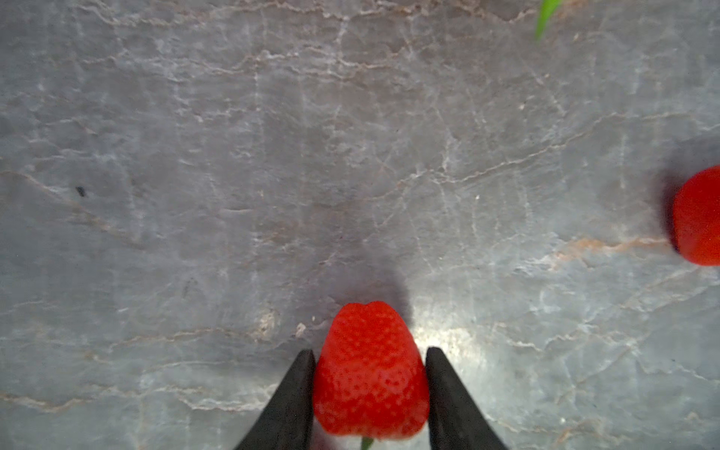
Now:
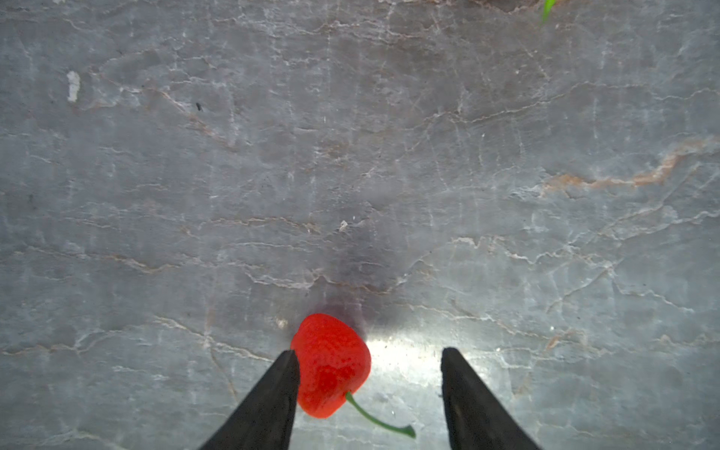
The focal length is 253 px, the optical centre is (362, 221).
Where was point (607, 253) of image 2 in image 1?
[631, 328]
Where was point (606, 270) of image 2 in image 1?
[629, 348]
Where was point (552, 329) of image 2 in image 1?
[563, 421]
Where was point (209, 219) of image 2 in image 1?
[121, 339]
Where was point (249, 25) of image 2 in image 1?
[136, 66]
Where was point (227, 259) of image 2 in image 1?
[154, 385]
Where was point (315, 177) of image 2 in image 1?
[256, 272]
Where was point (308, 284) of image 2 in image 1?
[262, 403]
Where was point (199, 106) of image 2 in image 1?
[82, 190]
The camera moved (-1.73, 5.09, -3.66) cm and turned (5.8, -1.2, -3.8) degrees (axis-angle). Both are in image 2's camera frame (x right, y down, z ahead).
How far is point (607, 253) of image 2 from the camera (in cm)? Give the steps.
Match in image 1: (631, 328)
Lens distortion: small
Corrected for the turn = (631, 328) rotated by (-5.8, 1.2, 3.8) degrees = (649, 382)
Parallax in y = 382 - 253 = 129 px
Pixels from centre = 382 - 221 = 161 px
Depth = (focal length · move down - pixels from centre · move ahead) / parallax = (253 · 5.09 - 161 · (-3.66)) / 129 = (1287.77 - (-589.26)) / 129 = 1877.03 / 129 = 14.6 cm
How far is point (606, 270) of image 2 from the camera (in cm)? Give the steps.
Match in image 1: (629, 348)
Lens distortion: small, but non-square pixels can throw off triangulation
Depth ≈ 14.9 cm
